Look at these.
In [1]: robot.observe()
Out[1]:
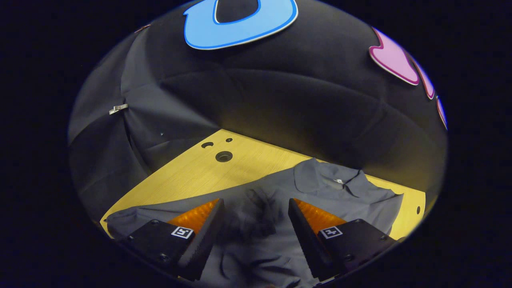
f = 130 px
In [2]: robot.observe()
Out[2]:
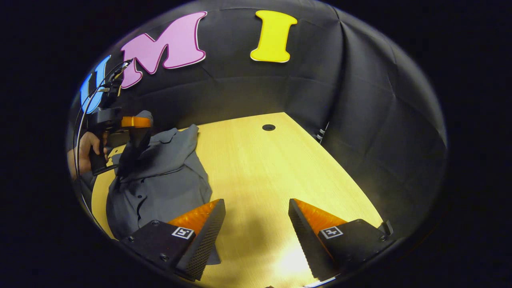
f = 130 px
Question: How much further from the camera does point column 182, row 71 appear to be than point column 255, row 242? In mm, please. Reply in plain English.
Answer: The depth offset of point column 182, row 71 relative to point column 255, row 242 is 136 mm.

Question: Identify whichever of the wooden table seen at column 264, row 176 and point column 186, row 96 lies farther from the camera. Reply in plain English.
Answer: Of the wooden table seen at column 264, row 176 and point column 186, row 96, the one sitting further away is point column 186, row 96.

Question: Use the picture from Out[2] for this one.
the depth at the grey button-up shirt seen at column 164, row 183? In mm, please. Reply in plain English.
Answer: The camera sees the grey button-up shirt seen at column 164, row 183 at a depth of 276 mm.

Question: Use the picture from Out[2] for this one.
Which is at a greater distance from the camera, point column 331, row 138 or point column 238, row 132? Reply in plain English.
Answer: As for point column 331, row 138 and point column 238, row 132, the farther away is point column 331, row 138.

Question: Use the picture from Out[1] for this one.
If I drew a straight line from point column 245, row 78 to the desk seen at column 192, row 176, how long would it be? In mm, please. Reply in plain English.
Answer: distance from point column 245, row 78 to the desk seen at column 192, row 176 is roughly 314 mm

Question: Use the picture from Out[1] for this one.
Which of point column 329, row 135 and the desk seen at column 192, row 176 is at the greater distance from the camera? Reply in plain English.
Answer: Out of point column 329, row 135 and the desk seen at column 192, row 176, the one further from the camera is the desk seen at column 192, row 176.

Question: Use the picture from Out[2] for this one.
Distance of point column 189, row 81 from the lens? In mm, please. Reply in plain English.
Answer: The z-distance from the camera to point column 189, row 81 is 360 mm.

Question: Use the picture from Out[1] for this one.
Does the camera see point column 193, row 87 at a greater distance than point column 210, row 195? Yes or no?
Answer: yes

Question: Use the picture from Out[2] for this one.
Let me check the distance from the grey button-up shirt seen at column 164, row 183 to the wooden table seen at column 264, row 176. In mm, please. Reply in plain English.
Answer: The estimated distance from the wooden table seen at column 264, row 176 to the grey button-up shirt seen at column 164, row 183 is 277 mm.

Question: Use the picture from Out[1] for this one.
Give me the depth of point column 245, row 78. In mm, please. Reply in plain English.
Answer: The camera is separated from point column 245, row 78 by 243 mm.

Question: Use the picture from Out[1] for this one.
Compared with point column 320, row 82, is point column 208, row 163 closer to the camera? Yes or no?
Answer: no

